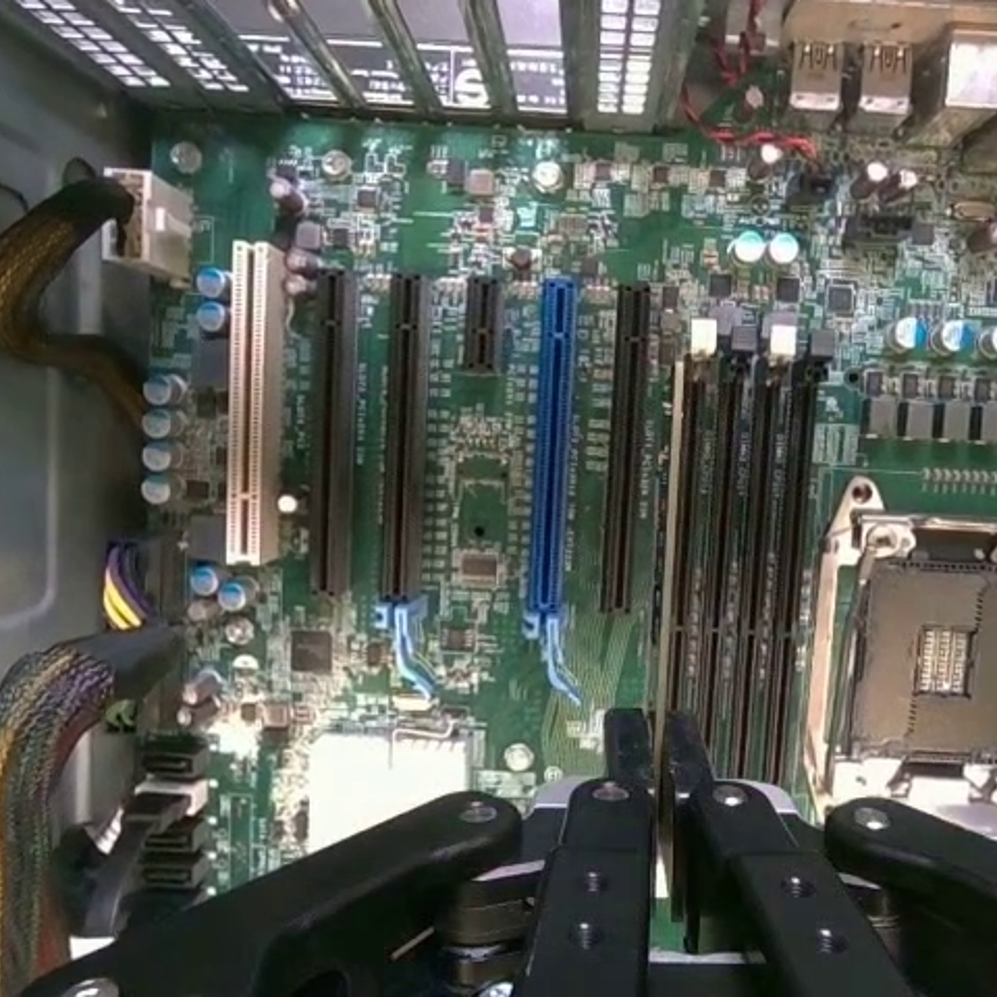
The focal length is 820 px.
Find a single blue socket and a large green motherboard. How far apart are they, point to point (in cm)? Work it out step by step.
Single blue socket: at (553, 447), depth ≈ 21.7 cm
Large green motherboard: at (482, 480), depth ≈ 22.9 cm
Difference in the image plane ≈ 2.2 cm
Depth difference = 22.9 - 21.7 = 1.2 cm
Straight-line distance = √(difference in the image plane² + depth difference²) = √(2.2² + 1.2²) = 2.5 cm
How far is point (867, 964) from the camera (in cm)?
7.2
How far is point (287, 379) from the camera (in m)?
0.225
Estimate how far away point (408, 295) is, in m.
0.215
